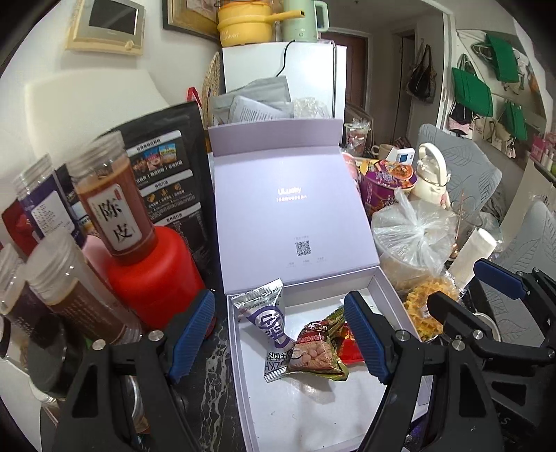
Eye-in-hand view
d_depth(the silver-and-purple packet at (267, 313), the red bottle at (152, 275)): 6.4 cm.
range to the green nut snack packet at (318, 352): 19.9 cm.
depth at the black pouch at (166, 166): 23.0 cm.
